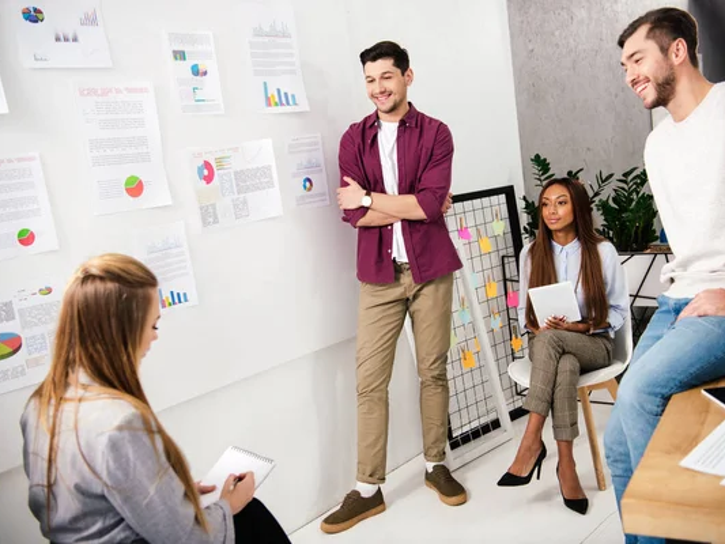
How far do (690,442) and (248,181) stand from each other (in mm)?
1714

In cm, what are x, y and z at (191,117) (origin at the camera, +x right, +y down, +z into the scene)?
(-57, -51, 239)

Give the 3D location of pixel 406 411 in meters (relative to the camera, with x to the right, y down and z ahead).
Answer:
(0.20, 0.63, 3.26)

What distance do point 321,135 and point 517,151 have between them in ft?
4.38

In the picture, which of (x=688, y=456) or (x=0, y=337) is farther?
(x=0, y=337)

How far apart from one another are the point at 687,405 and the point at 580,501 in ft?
3.95

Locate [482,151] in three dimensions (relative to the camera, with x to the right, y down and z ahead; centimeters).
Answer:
(59, -59, 354)

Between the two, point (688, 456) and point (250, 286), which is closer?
point (688, 456)

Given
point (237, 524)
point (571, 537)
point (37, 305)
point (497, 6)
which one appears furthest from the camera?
point (497, 6)

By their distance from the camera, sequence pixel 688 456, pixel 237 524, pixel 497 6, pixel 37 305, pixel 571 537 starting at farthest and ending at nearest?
pixel 497 6, pixel 571 537, pixel 37 305, pixel 237 524, pixel 688 456

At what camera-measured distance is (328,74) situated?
9.33 ft

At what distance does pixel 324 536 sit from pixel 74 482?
5.12 feet

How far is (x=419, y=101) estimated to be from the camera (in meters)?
3.24

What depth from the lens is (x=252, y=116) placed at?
8.45 feet

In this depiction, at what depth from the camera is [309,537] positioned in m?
2.70

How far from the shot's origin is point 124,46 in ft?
7.30

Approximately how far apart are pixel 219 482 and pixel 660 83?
1542 mm

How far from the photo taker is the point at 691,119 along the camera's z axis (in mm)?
1908

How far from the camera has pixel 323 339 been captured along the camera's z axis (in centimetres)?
285

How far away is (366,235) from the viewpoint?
278cm

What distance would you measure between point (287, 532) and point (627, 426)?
1.47 m

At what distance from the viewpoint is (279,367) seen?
8.92ft
